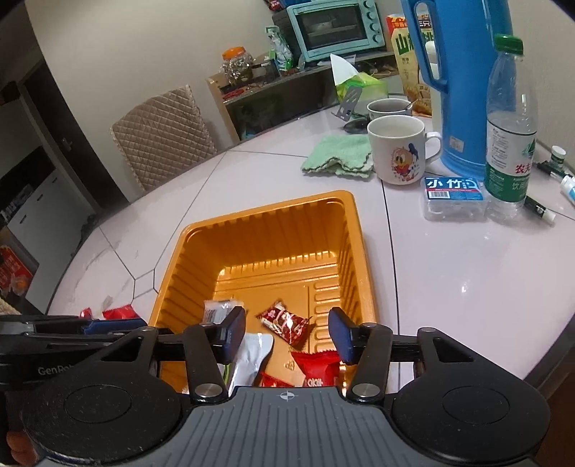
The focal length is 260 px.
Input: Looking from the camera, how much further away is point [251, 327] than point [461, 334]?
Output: About 78 millimeters.
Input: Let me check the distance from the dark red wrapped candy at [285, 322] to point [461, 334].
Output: About 177 millimeters.
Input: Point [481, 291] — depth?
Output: About 225 millimeters.
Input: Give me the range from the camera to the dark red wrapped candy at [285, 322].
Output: About 262 millimeters.
